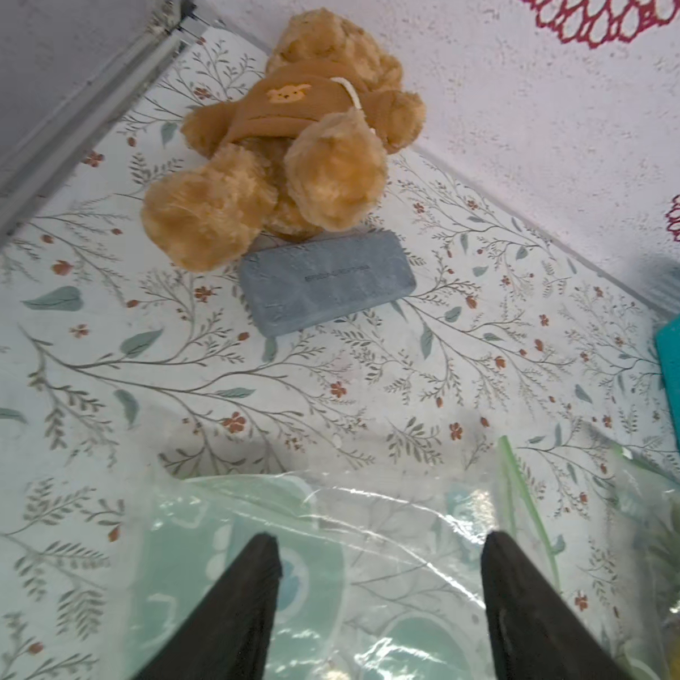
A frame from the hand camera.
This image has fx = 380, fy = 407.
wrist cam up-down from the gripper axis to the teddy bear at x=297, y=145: 8 cm up
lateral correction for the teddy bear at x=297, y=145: left
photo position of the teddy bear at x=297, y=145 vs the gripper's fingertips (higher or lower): higher
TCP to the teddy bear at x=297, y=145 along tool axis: 21 cm
